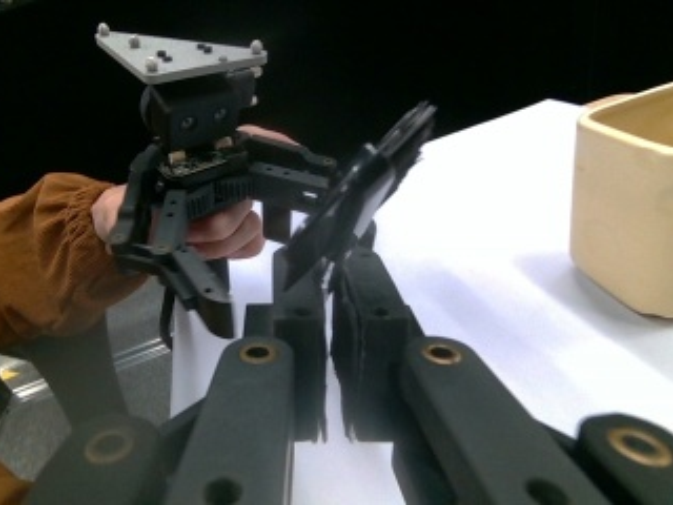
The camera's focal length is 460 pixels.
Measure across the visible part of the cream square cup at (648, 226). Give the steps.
True size ≈ 13.2 cm
Edge pixels: (648, 91), (648, 314)
Size in pixels = 314 − 91 = 223 px
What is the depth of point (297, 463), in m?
0.256
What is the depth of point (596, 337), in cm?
27.0
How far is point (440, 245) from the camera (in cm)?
38.8
